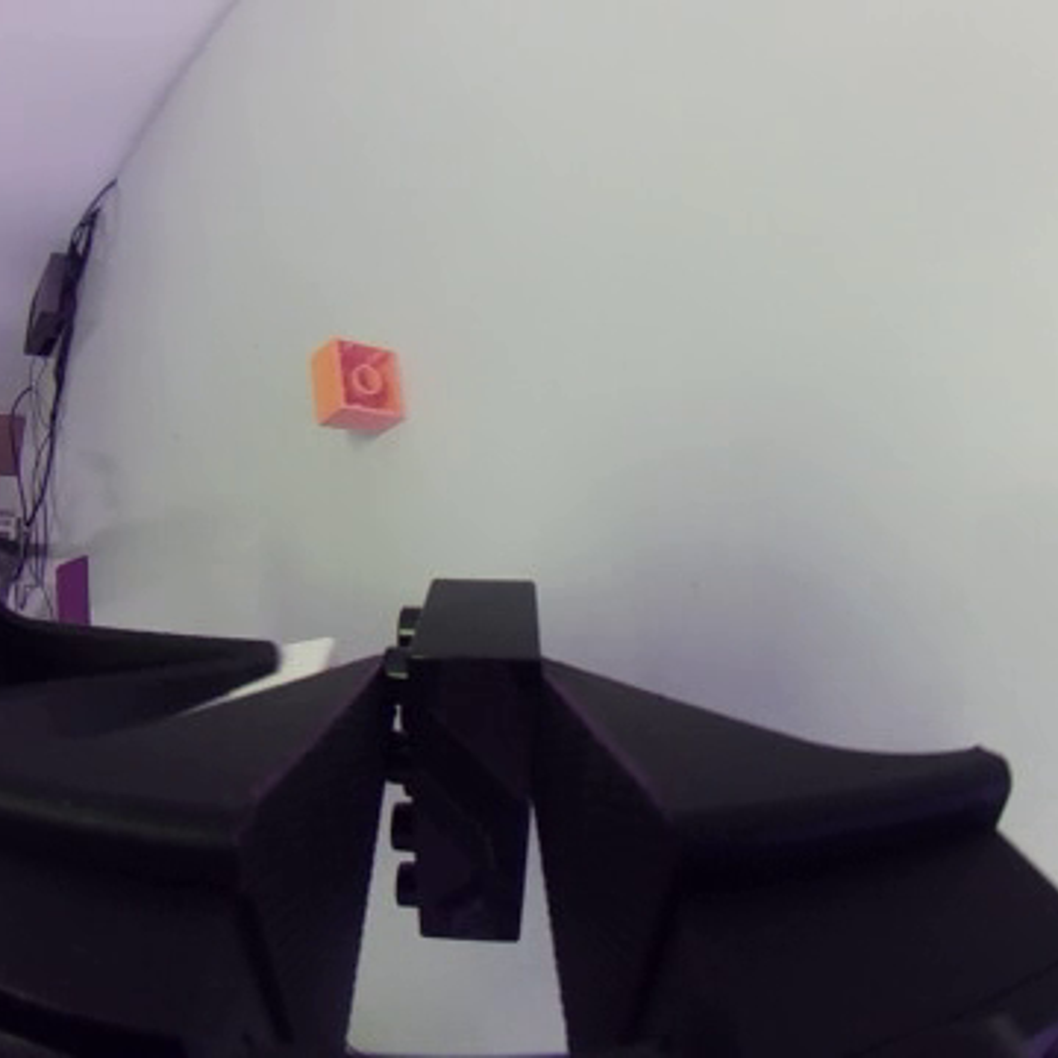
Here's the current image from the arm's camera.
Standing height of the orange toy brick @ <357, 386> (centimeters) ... 3.1
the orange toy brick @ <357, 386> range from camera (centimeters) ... 26.1
